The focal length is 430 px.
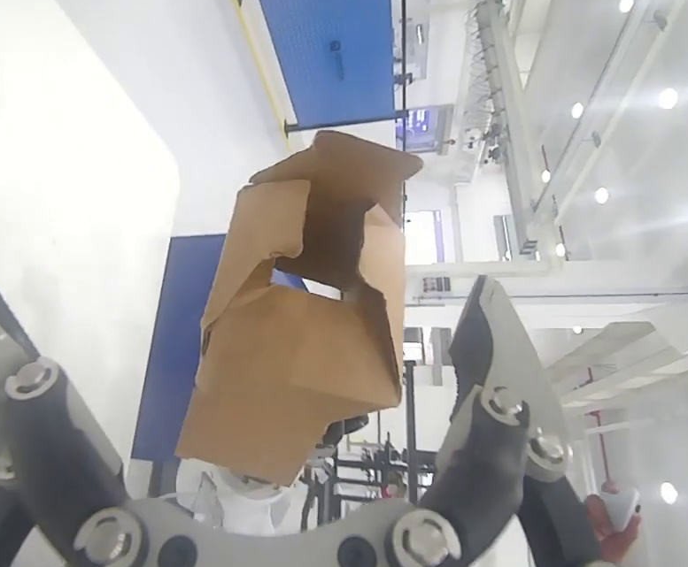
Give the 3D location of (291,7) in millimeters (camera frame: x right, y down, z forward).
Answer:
(-367, -2027, 2979)

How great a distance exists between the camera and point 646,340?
257.09 inches

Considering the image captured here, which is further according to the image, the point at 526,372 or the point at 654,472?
the point at 654,472

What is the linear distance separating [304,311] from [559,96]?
6793 millimetres

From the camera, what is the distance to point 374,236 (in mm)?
171

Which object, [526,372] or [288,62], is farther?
[288,62]

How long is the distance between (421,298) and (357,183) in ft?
22.288

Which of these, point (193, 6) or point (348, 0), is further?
point (348, 0)

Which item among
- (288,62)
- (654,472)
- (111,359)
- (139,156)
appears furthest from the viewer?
(654,472)

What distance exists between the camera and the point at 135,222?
575 mm

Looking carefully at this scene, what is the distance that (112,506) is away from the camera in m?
0.063

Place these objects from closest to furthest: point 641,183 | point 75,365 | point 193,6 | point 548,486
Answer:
point 548,486 < point 75,365 < point 193,6 < point 641,183

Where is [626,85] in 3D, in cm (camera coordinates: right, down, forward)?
(303.3, -213.1, 483.3)

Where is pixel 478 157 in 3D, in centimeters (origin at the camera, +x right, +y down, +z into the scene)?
(202.2, -192.1, 672.3)

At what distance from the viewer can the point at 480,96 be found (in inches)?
241.02

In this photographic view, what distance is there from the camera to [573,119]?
5709mm

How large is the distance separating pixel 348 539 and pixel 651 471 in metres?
7.808

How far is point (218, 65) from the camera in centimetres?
254.8

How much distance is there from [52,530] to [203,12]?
2.899 metres

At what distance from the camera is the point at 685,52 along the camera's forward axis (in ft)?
13.718

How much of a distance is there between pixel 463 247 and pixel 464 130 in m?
1.756

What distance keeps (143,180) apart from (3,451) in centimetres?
60.9

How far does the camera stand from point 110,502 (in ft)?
0.208
